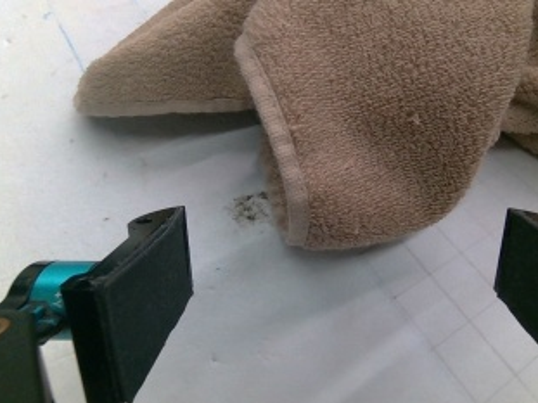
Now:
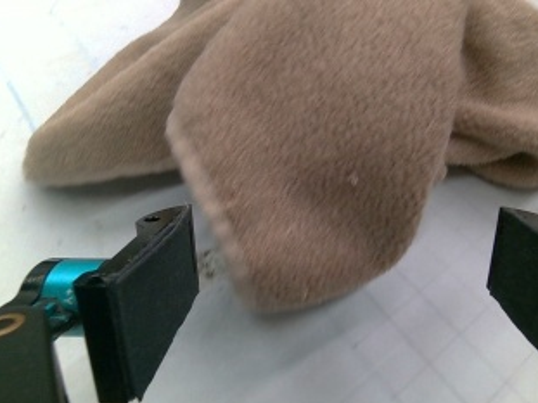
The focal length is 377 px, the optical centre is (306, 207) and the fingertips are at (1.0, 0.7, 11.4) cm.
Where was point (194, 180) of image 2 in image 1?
[261, 98]
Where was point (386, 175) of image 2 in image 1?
[449, 118]
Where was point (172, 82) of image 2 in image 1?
[233, 20]
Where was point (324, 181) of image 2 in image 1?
[385, 119]
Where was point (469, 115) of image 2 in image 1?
[529, 78]
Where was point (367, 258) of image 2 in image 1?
[419, 205]
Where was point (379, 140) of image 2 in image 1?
[446, 81]
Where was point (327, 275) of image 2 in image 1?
[379, 216]
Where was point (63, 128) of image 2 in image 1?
[122, 57]
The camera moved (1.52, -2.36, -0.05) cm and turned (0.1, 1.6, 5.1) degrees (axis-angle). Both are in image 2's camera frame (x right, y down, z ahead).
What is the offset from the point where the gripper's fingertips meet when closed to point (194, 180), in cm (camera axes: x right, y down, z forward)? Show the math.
Match in image 1: (261, 98)
Lens distortion: small
Without the rotation = (261, 98) rotated by (-0.1, -1.6, -5.1) degrees = (241, 103)
Parallax in y = 103 − 180 = -77 px
Pixels from centre = 103 − 207 = -104 px
Depth = (focal length × move down − pixels from centre × move ahead) ÷ parallax = (377 × (-2.36) − (-104) × (-0.05)) ÷ (-77) = (-889.72 − 5.2) ÷ (-77) = -894.92 ÷ (-77) = 11.6 cm
Right of the camera = (x − centre x) × depth ÷ focal length = (194 − 306) × 11.6 ÷ 377 = -3.4 cm
Down from the camera = (y − centre y) × depth ÷ focal length = (180 − 207) × 11.6 ÷ 377 = -0.8 cm
From the fingertips = (right, down, depth) − fingertips = (-3.4, -0.8, 11.6) − (1.0, 0.7, 11.4) = (-4.4, -1.5, 0.2) cm
Between the fingers? maybe
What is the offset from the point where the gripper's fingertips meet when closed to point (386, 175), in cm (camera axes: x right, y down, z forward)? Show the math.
Match in image 1: (449, 118)
Lens distortion: small
Without the rotation = (449, 118) rotated by (-0.1, -1.6, -5.1) degrees = (429, 108)
Parallax in y = 108 − 175 = -67 px
Pixels from centre = 108 − 207 = -99 px
Depth = (focal length × move down − pixels from centre × move ahead) ÷ parallax = (377 × (-2.36) − (-99) × (-0.05)) ÷ (-67) = (-889.72 − 4.95) ÷ (-67) = -894.67 ÷ (-67) = 13.4 cm
Right of the camera = (x − centre x) × depth ÷ focal length = (386 − 306) × 13.4 ÷ 377 = 2.8 cm
Down from the camera = (y − centre y) × depth ÷ focal length = (175 − 207) × 13.4 ÷ 377 = -1.1 cm
From the fingertips = (right, down, depth) − fingertips = (2.8, -1.1, 13.4) − (1.0, 0.7, 11.4) = (1.8, -1.8, 2.0) cm
Between the fingers? no
